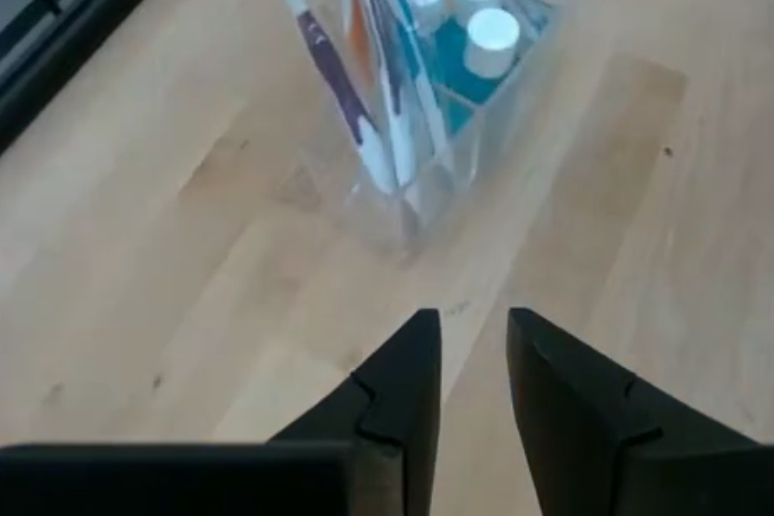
### Is the gripper going to be short of the white cap located at column 493, row 29 even after moving 250 millimeters in the direction it points?
No

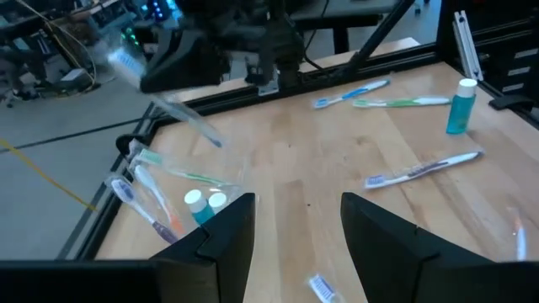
### Is the gripper going to be short of the white cap located at column 194, row 199 even after moving 300 millimeters in the direction it points?
No

